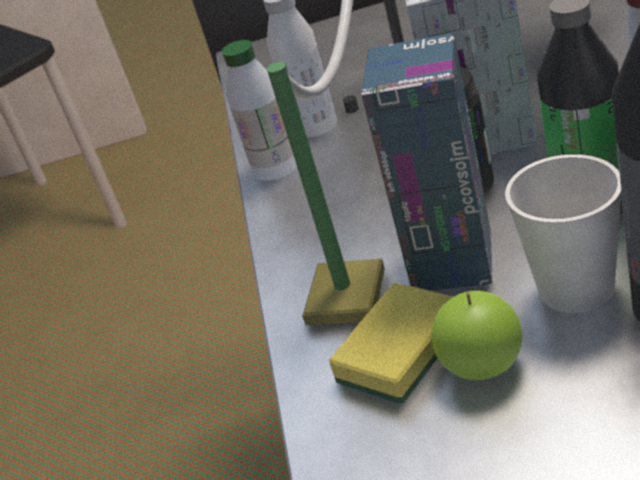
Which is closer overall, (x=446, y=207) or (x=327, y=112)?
(x=446, y=207)

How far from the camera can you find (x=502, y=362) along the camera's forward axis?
72.6 cm

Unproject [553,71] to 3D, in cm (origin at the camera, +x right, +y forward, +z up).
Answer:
(18.2, 80.0, 13.1)

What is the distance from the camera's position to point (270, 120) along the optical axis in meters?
1.014

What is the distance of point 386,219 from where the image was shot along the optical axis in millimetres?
946

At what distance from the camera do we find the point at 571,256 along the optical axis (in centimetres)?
74.4

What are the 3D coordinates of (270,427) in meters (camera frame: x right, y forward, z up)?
(-0.083, 1.720, -0.314)

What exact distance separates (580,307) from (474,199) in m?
0.115

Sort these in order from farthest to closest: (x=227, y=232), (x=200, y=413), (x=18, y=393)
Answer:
(x=227, y=232) > (x=18, y=393) > (x=200, y=413)

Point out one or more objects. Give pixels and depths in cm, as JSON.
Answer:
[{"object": "bottle", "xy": [256, 113], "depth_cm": 100.5}]

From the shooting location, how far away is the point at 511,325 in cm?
72.7

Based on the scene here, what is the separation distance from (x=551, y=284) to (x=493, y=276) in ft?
0.256

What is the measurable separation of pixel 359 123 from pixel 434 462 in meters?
0.484

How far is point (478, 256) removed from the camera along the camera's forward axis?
822 millimetres

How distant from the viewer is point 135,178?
251.2 cm

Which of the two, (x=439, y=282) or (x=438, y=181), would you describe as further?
(x=439, y=282)

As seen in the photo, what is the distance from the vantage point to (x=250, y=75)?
99.1cm

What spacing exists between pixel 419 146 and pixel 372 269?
14.3cm
